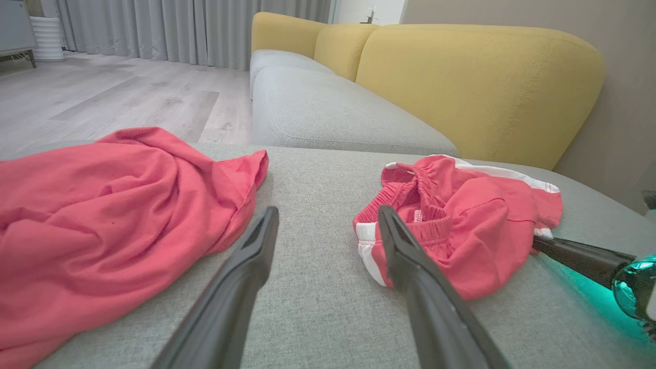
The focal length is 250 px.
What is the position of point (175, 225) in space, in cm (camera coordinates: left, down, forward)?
(10.5, 2.1, 16.9)

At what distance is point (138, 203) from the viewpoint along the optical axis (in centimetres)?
15.9

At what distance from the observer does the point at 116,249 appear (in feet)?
0.476

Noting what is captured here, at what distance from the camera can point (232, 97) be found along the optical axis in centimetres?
196.4

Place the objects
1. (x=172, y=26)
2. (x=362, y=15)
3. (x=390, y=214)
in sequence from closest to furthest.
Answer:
(x=390, y=214), (x=362, y=15), (x=172, y=26)

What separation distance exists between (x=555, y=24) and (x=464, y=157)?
57.0cm

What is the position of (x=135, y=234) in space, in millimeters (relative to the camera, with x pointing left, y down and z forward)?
(122, 25, 155)

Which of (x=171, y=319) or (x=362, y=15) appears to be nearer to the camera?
(x=171, y=319)

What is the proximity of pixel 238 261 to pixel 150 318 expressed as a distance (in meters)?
0.116

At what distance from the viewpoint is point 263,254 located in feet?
0.264

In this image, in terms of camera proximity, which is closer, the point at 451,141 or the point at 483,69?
the point at 483,69

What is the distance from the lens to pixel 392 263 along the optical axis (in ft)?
0.280

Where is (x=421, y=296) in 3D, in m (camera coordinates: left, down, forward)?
(-0.025, 0.028, 0.068)

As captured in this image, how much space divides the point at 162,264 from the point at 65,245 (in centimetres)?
4.9

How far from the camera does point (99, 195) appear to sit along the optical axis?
0.160m

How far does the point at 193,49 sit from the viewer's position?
2.927m

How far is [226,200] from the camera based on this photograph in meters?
0.204

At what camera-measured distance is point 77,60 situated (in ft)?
7.343

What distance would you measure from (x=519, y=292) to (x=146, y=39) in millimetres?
3866

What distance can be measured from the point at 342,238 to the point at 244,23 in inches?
141.48

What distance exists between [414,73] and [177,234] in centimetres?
108.3

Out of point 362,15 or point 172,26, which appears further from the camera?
point 172,26

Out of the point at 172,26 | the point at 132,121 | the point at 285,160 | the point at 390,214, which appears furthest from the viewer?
the point at 172,26
